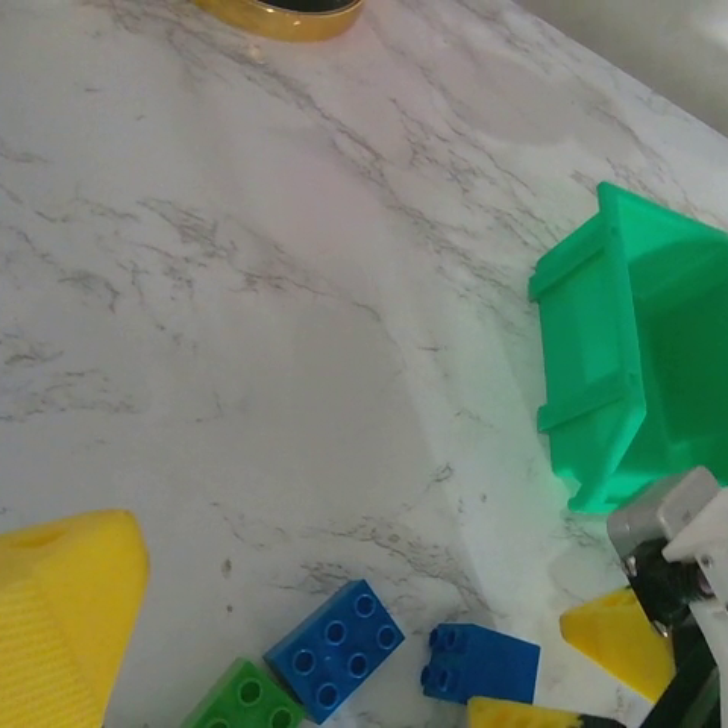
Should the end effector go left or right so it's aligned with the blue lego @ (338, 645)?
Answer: Confirmed: left.
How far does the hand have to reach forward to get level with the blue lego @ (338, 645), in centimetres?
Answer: 8.2 cm along the approach axis.
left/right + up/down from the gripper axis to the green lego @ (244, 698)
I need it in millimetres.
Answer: Go 73 mm left and 143 mm down.
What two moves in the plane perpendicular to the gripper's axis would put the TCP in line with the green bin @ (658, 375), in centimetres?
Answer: The gripper should go 15.2 cm right and 14.3 cm down.
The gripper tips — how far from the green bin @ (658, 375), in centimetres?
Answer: Looks like 36.2 cm.
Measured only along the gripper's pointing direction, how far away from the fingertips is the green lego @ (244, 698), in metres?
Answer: Something like 0.058 m.
